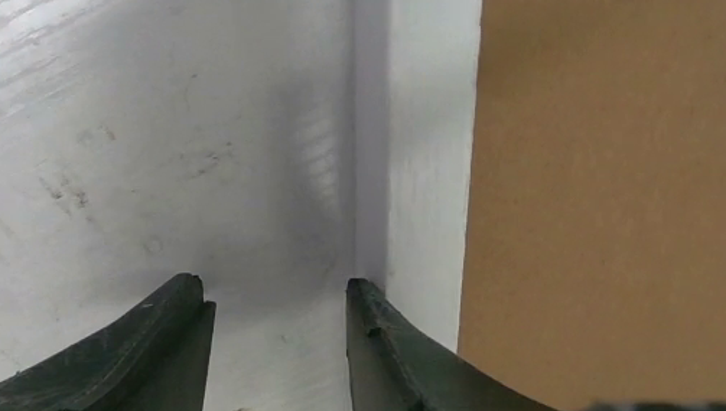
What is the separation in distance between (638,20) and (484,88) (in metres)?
0.04

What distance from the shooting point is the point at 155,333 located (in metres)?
0.10

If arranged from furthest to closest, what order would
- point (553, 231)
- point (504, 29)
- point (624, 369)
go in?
point (624, 369), point (553, 231), point (504, 29)

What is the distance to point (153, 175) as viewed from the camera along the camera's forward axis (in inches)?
5.42

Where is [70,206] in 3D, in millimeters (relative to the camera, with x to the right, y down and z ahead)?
(-67, 0, 136)

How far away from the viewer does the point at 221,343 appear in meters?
0.16

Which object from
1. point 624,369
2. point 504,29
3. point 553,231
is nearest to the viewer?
point 504,29

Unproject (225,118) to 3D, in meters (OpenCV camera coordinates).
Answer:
(-0.031, -0.019, 0.137)

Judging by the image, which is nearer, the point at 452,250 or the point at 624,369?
the point at 452,250

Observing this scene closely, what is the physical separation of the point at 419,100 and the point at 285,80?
29mm

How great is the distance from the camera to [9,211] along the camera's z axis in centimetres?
13.2

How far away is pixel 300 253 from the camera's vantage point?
0.15 meters

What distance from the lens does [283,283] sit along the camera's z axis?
6.18 inches

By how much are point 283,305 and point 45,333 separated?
0.06 metres

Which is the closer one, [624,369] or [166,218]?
[166,218]

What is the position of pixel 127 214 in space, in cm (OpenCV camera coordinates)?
(-5.4, 0.2, 14.0)

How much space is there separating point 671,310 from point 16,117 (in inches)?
6.95

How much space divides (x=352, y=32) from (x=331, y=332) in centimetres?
7.8

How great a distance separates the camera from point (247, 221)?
14.8 cm

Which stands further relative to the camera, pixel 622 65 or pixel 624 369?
pixel 624 369

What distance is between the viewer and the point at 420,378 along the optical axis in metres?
0.09

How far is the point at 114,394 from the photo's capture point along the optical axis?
0.246 feet

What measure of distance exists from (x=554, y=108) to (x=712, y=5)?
4.0 cm
